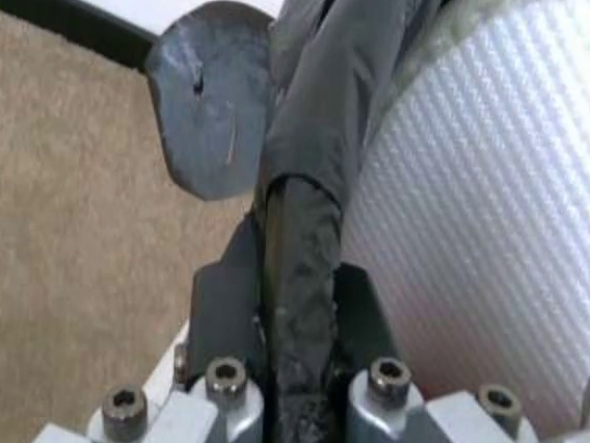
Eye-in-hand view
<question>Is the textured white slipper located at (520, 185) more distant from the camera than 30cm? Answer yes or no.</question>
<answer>no</answer>
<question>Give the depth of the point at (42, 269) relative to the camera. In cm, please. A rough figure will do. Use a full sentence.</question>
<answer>The depth of the point at (42, 269) is 52cm.</answer>
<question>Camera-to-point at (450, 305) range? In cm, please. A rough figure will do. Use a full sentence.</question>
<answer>The camera is separated from the point at (450, 305) by 17cm.</answer>
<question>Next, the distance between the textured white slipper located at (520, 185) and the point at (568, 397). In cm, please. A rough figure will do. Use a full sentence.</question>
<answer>Going straight from the textured white slipper located at (520, 185) to the point at (568, 397) covers 5cm.</answer>
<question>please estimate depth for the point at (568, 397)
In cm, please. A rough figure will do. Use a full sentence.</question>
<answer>The point at (568, 397) appears at a camera distance of 16cm.</answer>
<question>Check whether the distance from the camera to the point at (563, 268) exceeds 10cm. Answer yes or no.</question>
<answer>yes</answer>
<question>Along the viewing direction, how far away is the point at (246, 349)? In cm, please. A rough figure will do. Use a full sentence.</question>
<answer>In camera coordinates, the point at (246, 349) has a depth of 10cm.</answer>
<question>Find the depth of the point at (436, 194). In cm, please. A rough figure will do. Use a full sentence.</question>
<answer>The point at (436, 194) appears at a camera distance of 16cm.</answer>
